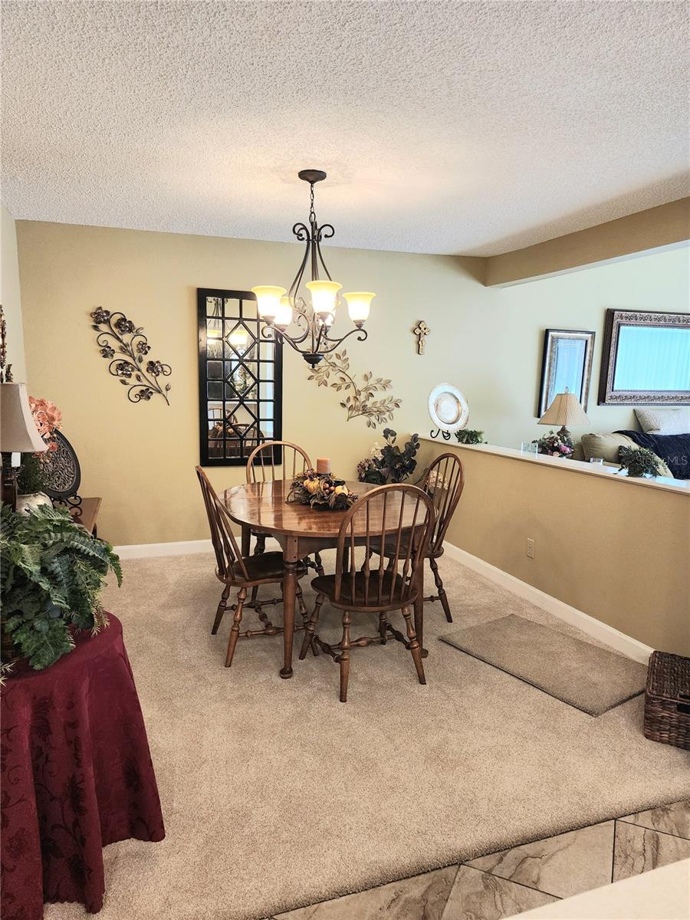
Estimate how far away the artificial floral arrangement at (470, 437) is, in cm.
463.2
